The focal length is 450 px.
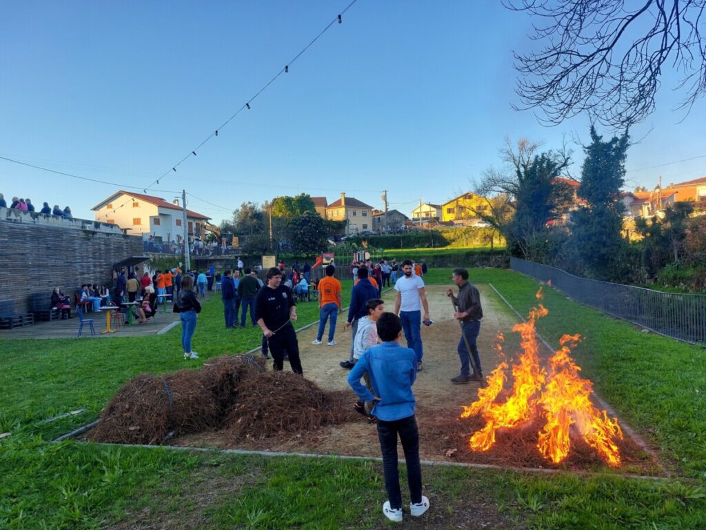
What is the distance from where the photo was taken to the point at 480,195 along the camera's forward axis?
46219mm

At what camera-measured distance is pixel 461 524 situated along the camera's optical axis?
338 cm

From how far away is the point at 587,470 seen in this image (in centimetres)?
410

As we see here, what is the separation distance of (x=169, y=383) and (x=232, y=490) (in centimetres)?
223

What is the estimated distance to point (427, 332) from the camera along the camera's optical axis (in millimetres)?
12188

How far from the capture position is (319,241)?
4359 cm

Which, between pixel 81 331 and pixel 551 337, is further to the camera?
pixel 81 331

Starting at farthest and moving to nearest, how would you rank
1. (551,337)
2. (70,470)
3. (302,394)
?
(551,337), (302,394), (70,470)

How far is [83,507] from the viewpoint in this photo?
149 inches

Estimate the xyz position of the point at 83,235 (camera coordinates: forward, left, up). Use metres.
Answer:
(21.98, 13.07, 1.42)

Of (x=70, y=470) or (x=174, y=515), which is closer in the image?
(x=174, y=515)

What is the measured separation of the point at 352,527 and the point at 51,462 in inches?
131

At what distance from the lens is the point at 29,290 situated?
18062 millimetres

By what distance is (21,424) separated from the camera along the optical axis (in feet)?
18.7

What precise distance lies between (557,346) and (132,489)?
8.36 meters

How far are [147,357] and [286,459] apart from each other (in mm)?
6267

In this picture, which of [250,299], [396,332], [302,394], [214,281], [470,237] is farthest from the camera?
[470,237]

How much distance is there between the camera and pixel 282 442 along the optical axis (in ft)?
16.6

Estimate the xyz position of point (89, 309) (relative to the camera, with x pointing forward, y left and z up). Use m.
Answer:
(20.62, 11.98, -2.02)

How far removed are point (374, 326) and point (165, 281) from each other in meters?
18.1

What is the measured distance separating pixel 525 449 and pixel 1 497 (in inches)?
191

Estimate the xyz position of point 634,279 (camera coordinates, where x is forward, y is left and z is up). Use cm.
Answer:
(2148, -1336, -70)

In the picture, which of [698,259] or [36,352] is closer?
[36,352]
